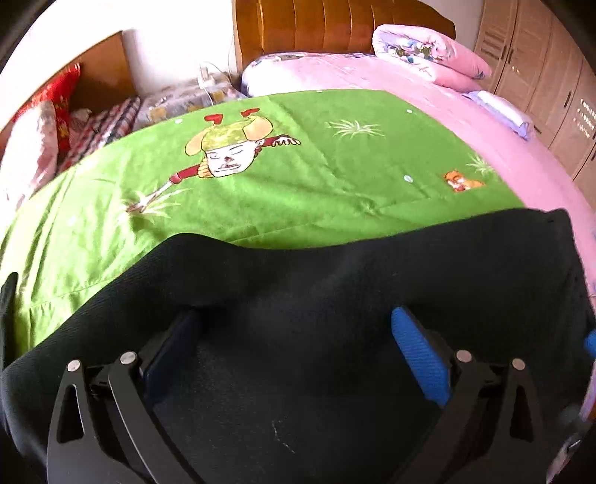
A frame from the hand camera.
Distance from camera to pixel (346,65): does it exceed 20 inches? yes
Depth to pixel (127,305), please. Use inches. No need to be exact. 3 inches
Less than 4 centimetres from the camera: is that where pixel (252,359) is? no
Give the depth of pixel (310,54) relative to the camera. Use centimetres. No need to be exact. 86 centimetres
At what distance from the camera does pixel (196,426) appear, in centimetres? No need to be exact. 7 centimetres
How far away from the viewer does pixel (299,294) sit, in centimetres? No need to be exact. 11 centimetres
